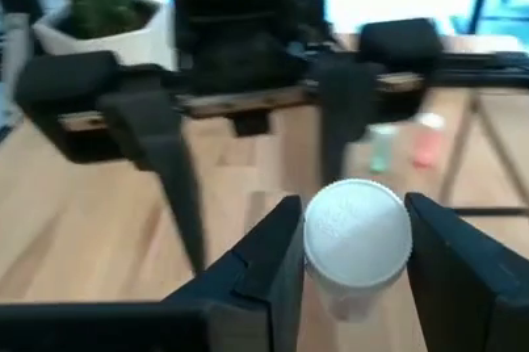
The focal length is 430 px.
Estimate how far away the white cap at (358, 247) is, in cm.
9.5
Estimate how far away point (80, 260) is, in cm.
39.2
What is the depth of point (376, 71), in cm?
20.3
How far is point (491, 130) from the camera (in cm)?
32.8
